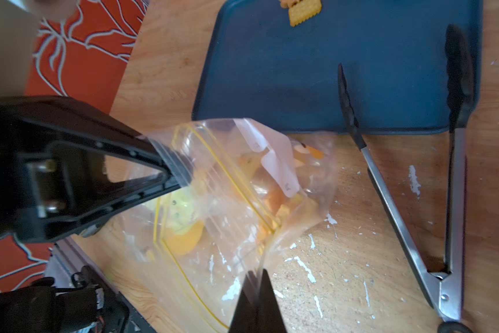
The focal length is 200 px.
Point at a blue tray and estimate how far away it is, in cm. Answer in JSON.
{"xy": [268, 79], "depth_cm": 31.2}
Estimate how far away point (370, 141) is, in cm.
22.5
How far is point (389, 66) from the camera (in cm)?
23.0
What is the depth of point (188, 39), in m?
0.46
